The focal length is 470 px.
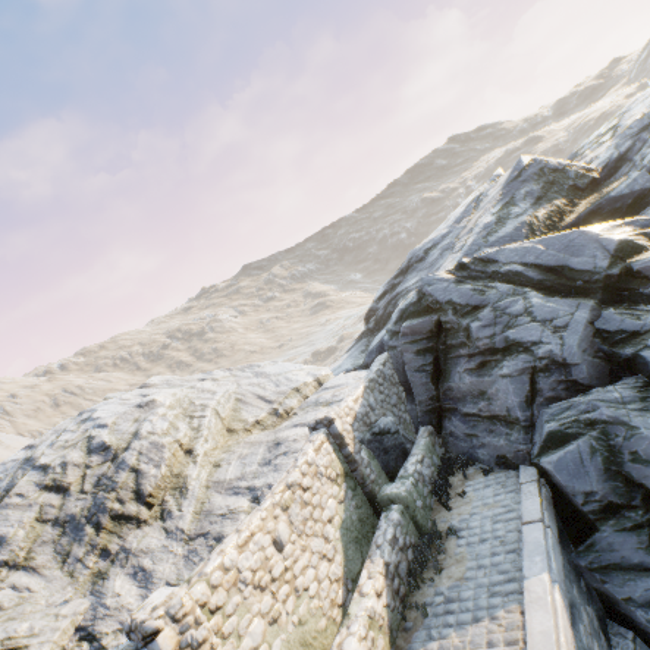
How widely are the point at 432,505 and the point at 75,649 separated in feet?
26.6

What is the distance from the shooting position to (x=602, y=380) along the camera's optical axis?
1033cm

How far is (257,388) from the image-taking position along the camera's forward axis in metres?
19.7

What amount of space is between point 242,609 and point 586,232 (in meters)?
11.5

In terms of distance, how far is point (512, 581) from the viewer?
25.6 feet

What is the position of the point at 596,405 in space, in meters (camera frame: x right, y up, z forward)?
(5.11, -1.58, 9.47)

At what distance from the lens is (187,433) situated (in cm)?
1541

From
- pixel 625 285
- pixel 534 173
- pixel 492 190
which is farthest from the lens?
pixel 492 190

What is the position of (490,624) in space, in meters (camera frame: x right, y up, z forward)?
(2.46, -4.54, 7.17)

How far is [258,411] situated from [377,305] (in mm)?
10003

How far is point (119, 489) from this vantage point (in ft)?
40.9

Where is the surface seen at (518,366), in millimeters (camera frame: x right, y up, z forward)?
(4217, -959, 10857)

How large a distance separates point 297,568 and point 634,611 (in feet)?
19.7

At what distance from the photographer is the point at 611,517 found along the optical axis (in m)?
9.17

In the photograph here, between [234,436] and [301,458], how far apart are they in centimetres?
732

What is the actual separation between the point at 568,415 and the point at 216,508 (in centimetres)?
820

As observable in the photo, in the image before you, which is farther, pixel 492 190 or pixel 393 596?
pixel 492 190

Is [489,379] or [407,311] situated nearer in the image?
[489,379]

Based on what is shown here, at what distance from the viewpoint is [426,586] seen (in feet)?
28.4

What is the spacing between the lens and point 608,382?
1038 cm

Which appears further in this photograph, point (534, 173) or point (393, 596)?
point (534, 173)

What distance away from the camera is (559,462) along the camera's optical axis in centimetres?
937

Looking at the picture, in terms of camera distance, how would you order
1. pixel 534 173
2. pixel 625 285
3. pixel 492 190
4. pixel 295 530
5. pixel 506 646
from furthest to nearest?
pixel 492 190 → pixel 534 173 → pixel 625 285 → pixel 295 530 → pixel 506 646
